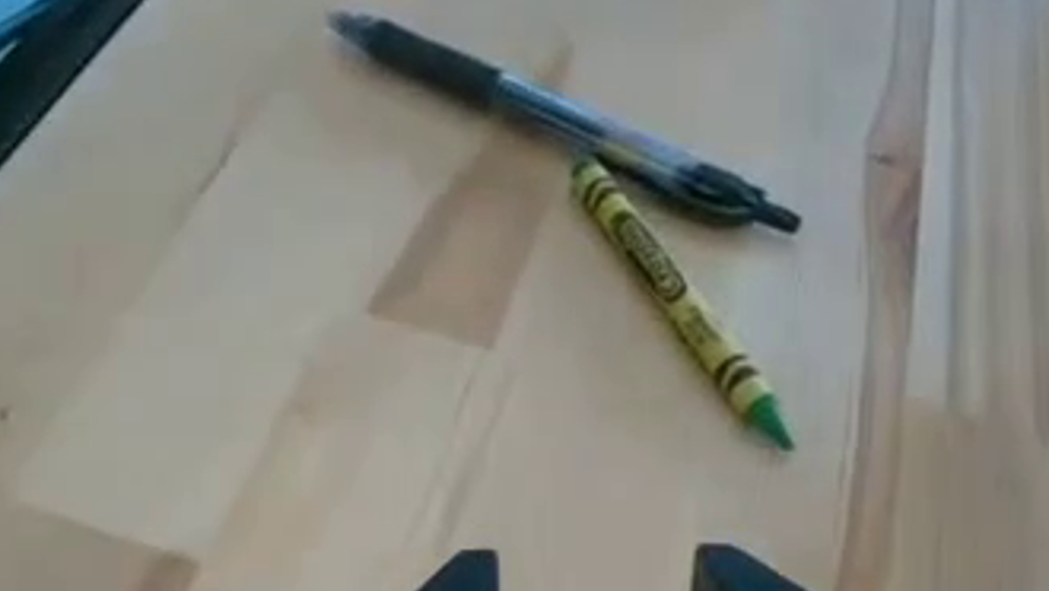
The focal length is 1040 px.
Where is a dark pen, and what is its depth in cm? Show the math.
Position in the image: (723, 201)
Opposite edges: (332, 24), (793, 231)
Apparent size = √((793 − 332)² + (231 − 24)²) = 505 px
Physical size ≈ 13.8 cm
Depth = focal length × physical size / apparent size = 1040 × 13.8 / 505 = 28.4 cm
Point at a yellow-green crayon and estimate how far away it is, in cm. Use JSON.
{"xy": [716, 351], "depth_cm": 23.2}
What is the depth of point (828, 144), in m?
0.283
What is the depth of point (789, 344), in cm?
24.2
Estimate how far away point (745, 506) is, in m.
0.215
